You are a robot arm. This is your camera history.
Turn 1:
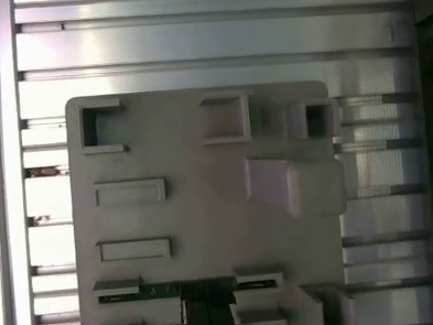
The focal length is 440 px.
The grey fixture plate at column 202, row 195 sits thirty-six centimetres from the camera.
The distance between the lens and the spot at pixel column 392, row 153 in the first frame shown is thirty-nine centimetres.
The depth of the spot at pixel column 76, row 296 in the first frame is thirty-five centimetres.
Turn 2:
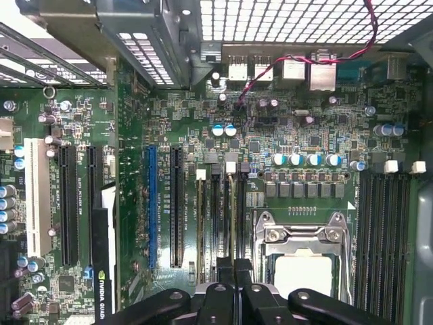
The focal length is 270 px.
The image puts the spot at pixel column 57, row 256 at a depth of twenty-one centimetres.
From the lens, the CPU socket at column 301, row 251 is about twenty centimetres away.
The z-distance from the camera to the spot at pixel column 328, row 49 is seventeen centimetres.
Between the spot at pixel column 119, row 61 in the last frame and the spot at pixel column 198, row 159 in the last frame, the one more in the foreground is the spot at pixel column 119, row 61 in the last frame.
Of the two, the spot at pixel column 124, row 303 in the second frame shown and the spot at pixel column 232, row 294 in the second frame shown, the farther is the spot at pixel column 124, row 303 in the second frame shown.
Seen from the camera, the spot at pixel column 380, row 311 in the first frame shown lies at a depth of thirty-nine centimetres.
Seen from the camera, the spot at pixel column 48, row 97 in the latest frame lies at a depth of twenty centimetres.
